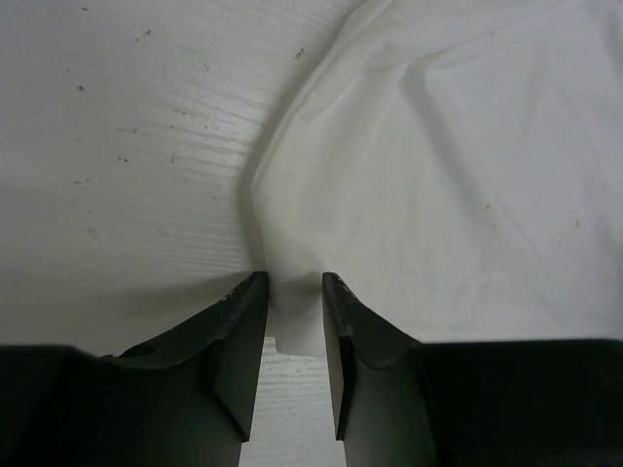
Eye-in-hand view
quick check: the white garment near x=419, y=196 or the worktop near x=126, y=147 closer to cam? The worktop.
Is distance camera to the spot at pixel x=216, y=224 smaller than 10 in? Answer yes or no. Yes.
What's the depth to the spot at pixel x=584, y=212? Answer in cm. 24.8 cm.
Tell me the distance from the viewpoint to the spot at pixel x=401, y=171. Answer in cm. 17.6 cm.
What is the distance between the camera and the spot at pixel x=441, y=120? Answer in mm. 183 mm.
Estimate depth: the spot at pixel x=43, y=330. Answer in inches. 4.9 in.
